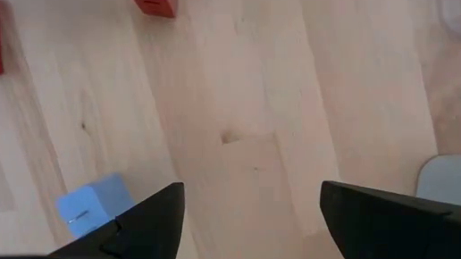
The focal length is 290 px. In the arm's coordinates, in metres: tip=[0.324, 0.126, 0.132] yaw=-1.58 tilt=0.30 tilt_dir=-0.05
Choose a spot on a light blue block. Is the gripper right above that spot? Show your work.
Light blue block: pixel (91, 205)
Going straight down, the gripper lands at: (239, 158)
Error right in the picture ≈ -0.104 m
Error up in the picture ≈ -0.027 m
Picture right, in the arm's axes = (cos(yaw), sin(yaw)) = (cos(-1.58), sin(-1.58)) = (-0.009, -1.000)
Picture up, in the arm's axes = (-sin(yaw), cos(yaw)) = (1.000, -0.009)
Move = error right · picture right + error up · picture up = -0.104 · (-0.009, -1.000) + (-0.027) · (1.000, -0.009) = (-0.026, 0.104) m
New position = tip + move = (0.324, 0.126) + (-0.026, 0.104) = (0.298, 0.230) m
Length of the move = √((-0.026)² + 0.104²) = 0.107 m
Lined up (within 0.02 m)? 0.107 ≥ 0.02, so no
